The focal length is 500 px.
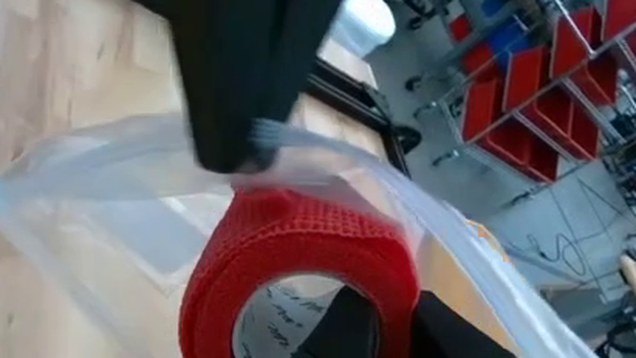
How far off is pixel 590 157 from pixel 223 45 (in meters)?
3.914

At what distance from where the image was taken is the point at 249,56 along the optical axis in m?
0.086

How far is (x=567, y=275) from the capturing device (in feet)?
12.225

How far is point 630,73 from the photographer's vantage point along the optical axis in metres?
2.933

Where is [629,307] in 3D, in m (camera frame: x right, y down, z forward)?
(1.575, 0.648, 2.390)

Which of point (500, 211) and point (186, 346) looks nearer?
point (186, 346)

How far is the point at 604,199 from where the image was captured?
16.467ft

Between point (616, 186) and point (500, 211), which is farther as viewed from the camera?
point (616, 186)

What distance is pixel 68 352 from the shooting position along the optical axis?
31.1cm

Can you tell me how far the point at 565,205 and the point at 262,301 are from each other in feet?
16.539

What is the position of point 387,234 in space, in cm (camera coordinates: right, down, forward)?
(1.4, 1.1, 9.6)

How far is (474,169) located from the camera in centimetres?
358.1

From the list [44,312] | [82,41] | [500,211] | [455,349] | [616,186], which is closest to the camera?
[455,349]

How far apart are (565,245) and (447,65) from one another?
185.1cm

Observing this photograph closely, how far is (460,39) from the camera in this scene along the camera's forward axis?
3515 mm

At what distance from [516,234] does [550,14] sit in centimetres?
146.2

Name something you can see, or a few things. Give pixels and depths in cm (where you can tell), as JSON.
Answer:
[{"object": "clear plastic bag", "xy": [95, 205]}, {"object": "red bandage roll", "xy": [296, 312], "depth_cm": 11.1}]

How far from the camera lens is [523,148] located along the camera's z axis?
10.947 ft
